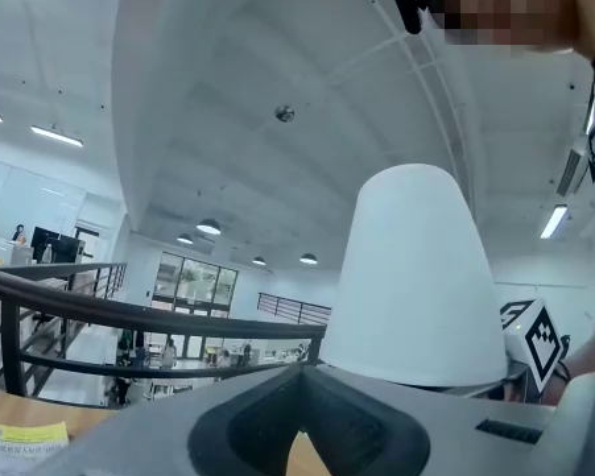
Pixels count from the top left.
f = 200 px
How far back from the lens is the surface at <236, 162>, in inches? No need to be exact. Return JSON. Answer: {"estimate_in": 167}
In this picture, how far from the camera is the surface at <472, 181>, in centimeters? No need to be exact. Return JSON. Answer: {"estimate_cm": 277}
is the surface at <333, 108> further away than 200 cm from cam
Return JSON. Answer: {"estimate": true}
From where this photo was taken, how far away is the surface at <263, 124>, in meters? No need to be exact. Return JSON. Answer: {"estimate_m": 3.24}
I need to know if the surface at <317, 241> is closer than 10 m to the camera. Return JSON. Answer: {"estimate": true}
